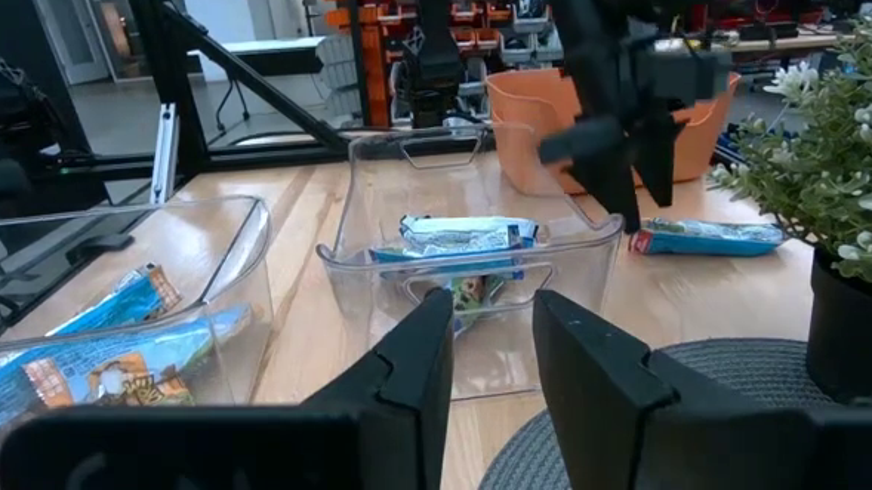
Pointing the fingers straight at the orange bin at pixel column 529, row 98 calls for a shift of 70mm to the right and 5mm up.
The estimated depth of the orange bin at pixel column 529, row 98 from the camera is 483mm.
